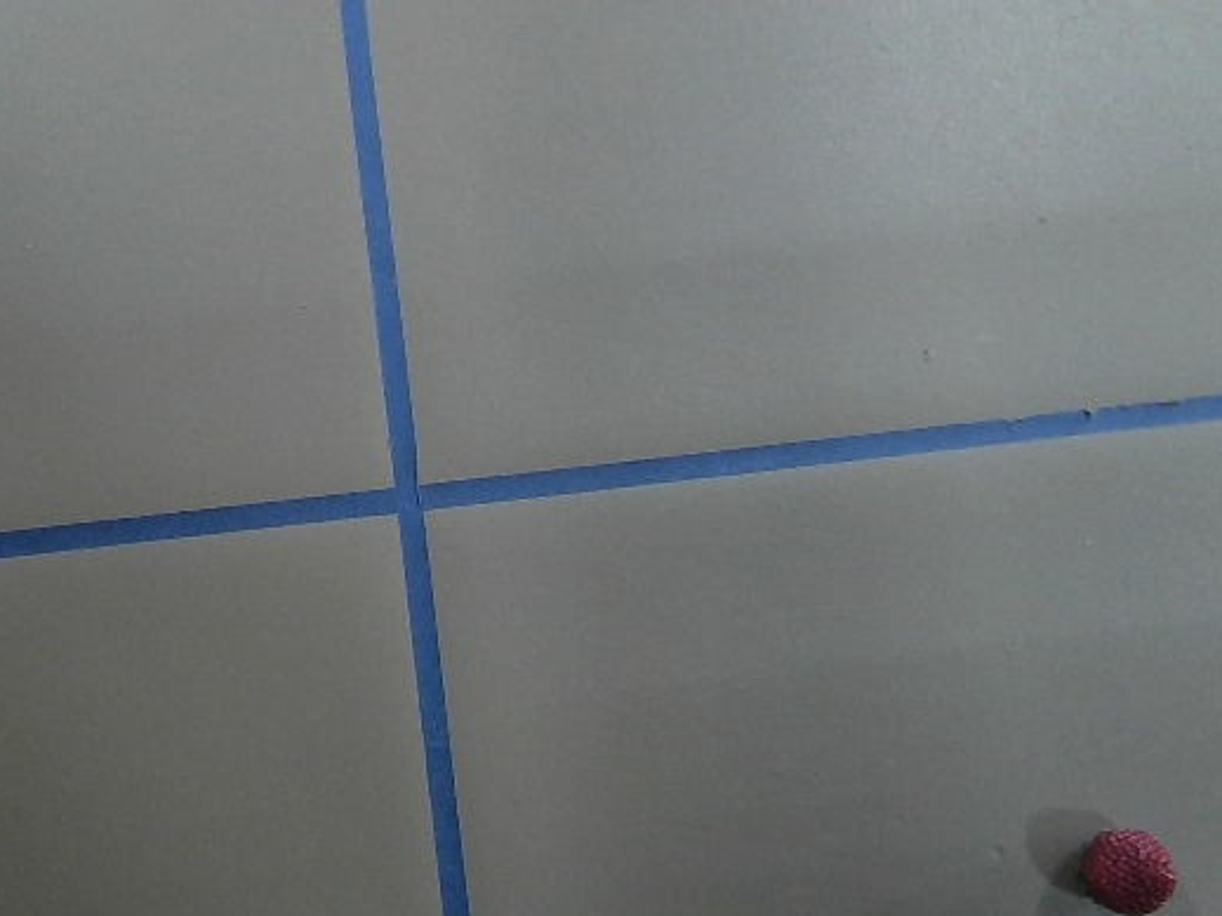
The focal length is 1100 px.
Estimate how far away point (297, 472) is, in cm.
41.7
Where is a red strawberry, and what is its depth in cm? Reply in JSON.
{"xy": [1128, 867], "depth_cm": 38.7}
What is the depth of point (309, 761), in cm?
41.1
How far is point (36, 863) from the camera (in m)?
0.408
